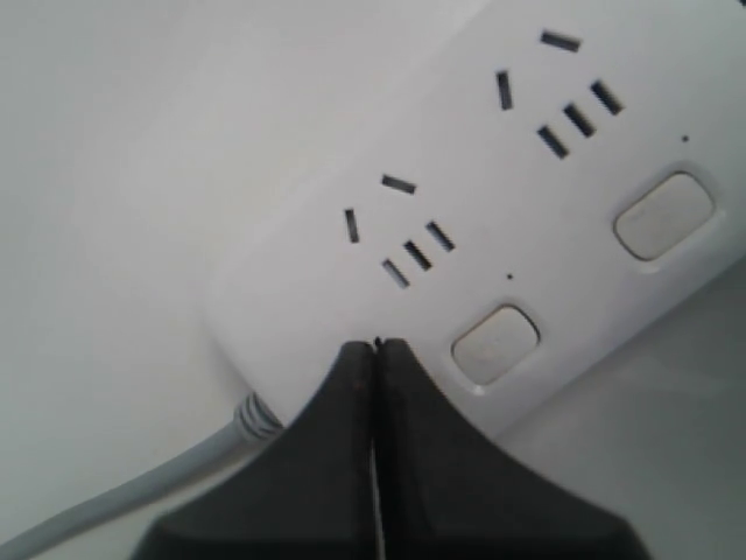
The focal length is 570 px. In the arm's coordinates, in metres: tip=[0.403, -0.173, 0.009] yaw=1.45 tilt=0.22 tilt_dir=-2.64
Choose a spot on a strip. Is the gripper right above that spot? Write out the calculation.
Strip: at (466, 153)
Going straight down, the gripper lands at: (391, 358)
Gap right in the picture ≈ 0.016 m
Gap up in the picture ≈ 0.051 m
Picture right, in the arm's axes = (cos(yaw), sin(yaw)) = (cos(1.45), sin(1.45)) = (0.121, 0.993)
Picture up, in the arm's axes = (-sin(yaw), cos(yaw)) = (-0.993, 0.121)
Move = gap right × picture right + gap up × picture up = 0.016 × (0.121, 0.993) + 0.051 × (-0.993, 0.121) = (-0.049, 0.022) m
New position = tip + move = (0.403, -0.173) + (-0.049, 0.022) = (0.354, -0.151) m
Distance to move = √((-0.049)² + 0.022²) = 0.054 m
Lined up (within 0.02 m)? 0.054 ≥ 0.02, so no
